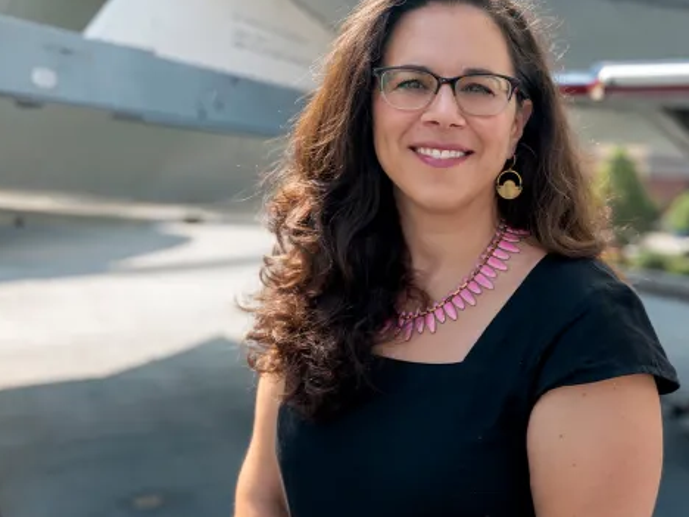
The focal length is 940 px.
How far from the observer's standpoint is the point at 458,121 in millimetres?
1505

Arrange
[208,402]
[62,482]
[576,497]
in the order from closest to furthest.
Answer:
[576,497] < [62,482] < [208,402]

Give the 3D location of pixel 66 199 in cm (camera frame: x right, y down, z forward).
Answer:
(-178, -38, 606)

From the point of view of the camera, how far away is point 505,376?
1.39 metres

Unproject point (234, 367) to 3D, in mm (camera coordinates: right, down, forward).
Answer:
(-1005, 1001, 8627)

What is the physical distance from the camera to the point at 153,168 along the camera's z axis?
5742 millimetres

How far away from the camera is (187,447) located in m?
6.23

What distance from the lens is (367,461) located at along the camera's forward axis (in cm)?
148

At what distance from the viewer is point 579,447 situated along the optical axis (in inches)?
51.5

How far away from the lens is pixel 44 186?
18.3 feet

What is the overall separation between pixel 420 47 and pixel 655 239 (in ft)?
85.8

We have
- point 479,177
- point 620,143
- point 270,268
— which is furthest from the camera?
point 620,143

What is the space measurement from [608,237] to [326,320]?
536 millimetres

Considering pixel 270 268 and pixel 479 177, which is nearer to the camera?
pixel 479 177

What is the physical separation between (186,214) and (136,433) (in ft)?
6.21

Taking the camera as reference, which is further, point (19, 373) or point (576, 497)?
point (19, 373)

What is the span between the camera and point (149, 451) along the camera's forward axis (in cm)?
611

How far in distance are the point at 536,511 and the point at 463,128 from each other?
61 cm

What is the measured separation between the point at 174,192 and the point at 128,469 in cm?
182

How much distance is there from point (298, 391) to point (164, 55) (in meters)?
2.96

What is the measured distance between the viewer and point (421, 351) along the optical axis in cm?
152

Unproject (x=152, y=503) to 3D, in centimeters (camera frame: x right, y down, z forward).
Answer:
(-106, 135, 519)

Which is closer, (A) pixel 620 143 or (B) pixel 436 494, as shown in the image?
(B) pixel 436 494
